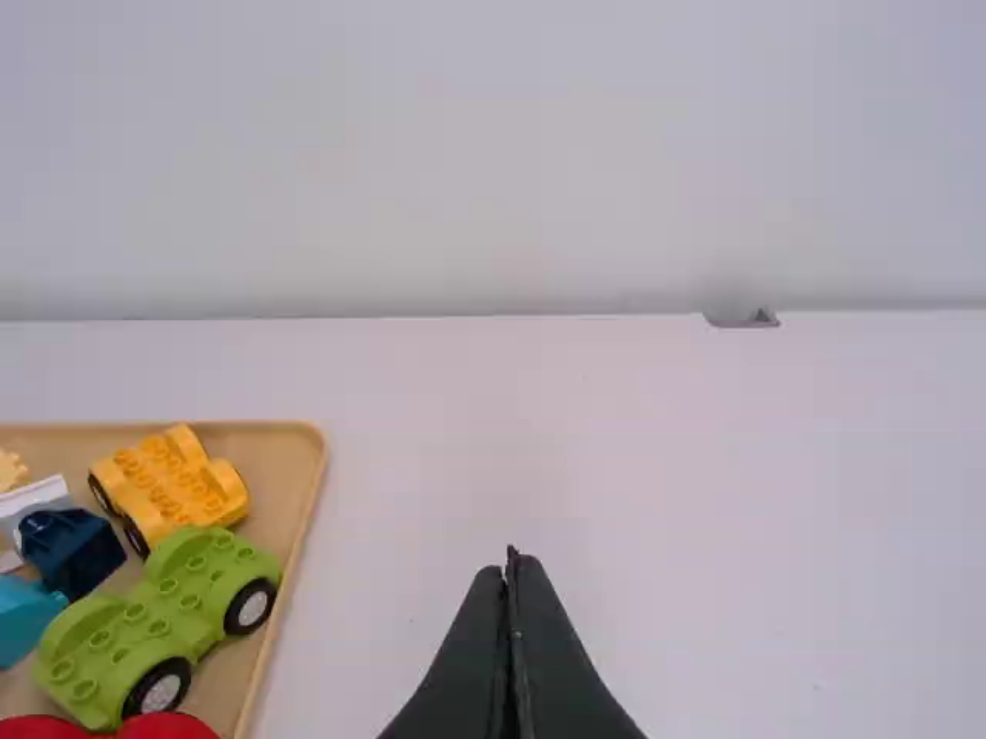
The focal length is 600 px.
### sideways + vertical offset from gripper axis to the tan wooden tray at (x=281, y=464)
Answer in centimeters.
14.6 cm left and 14.9 cm down

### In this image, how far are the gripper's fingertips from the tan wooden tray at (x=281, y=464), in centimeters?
Roughly 32.7 cm

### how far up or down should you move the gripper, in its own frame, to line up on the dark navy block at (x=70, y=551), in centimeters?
13.1 cm down

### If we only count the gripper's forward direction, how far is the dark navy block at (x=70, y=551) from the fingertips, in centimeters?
Roughly 15.1 cm

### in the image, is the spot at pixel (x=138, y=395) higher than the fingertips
Yes

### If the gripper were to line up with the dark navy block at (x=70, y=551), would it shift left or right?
Left

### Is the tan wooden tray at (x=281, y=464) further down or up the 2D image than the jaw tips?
Up

